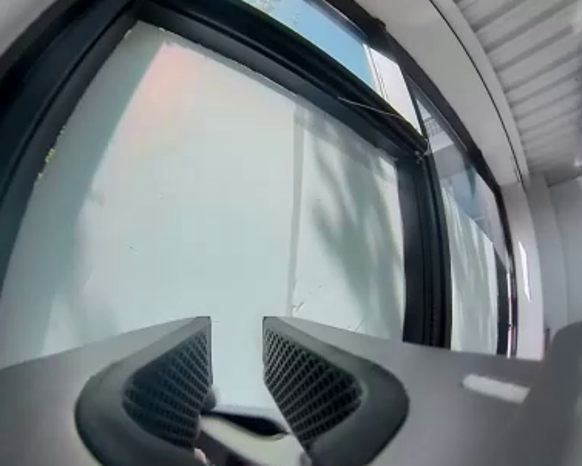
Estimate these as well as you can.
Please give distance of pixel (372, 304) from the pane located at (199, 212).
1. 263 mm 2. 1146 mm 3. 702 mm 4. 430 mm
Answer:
4
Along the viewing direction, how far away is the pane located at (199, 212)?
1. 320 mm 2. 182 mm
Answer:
1
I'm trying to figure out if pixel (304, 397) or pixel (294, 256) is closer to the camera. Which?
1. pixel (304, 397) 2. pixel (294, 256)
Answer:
1
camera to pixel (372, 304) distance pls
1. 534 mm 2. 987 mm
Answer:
1
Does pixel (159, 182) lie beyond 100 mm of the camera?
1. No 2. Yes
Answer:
2
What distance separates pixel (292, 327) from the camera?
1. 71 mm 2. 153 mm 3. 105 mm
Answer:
3
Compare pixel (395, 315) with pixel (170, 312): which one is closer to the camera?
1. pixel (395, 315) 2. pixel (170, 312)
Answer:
2
